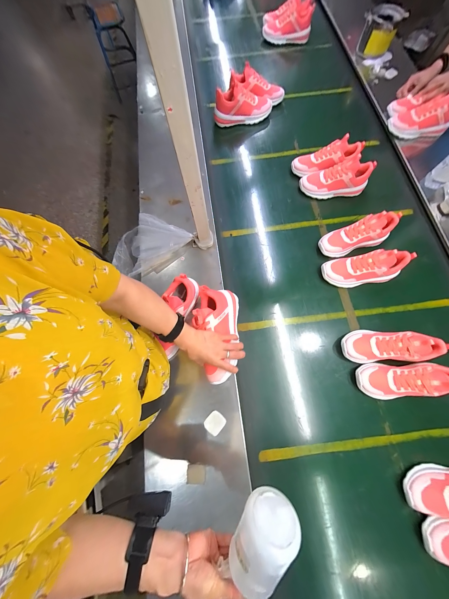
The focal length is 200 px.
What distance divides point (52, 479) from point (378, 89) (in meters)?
1.673

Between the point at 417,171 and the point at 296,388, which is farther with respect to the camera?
the point at 417,171

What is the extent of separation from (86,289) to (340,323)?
66.8cm

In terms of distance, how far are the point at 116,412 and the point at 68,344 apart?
11.6cm

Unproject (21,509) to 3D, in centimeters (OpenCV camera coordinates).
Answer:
(-17.9, 18.5, 17.9)

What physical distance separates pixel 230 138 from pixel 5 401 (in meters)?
1.140

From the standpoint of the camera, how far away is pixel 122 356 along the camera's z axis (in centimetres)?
28.4

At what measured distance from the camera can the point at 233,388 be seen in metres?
0.562

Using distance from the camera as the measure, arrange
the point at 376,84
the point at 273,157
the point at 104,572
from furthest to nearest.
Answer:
the point at 376,84 > the point at 273,157 > the point at 104,572

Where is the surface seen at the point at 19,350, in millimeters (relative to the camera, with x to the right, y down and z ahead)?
(-182, 46, 180)

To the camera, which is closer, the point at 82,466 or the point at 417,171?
the point at 82,466

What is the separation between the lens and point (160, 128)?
84.6cm

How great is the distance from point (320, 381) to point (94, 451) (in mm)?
567

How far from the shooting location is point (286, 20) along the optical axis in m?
1.020

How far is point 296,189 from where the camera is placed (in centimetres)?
81.1

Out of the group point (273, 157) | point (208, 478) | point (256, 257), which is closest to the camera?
point (208, 478)

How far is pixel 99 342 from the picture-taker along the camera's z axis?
0.252m

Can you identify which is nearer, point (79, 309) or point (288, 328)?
point (79, 309)

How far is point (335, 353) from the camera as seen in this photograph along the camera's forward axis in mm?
611

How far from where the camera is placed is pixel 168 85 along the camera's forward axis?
293 millimetres

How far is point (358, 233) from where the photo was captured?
64.2cm

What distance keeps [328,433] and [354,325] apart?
0.323 m

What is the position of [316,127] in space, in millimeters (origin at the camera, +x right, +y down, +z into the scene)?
(422, -787, 927)
